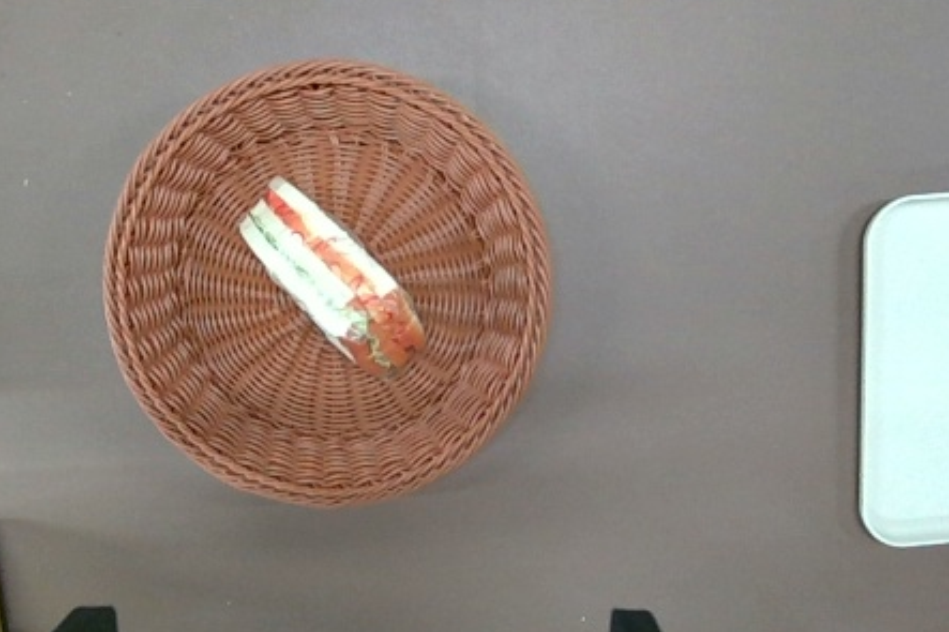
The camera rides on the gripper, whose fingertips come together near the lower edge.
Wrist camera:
### How far forward until the jaws are level with the sandwich?
Around 34.6 cm.

### Euclidean distance, fingertips → the basket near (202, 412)?
Around 44.7 cm.

### Is the sandwich sitting left or right of the fingertips?
Left.

### Gripper vs the sandwich in the camera picture: move up or move down to point straight at it?
Up.

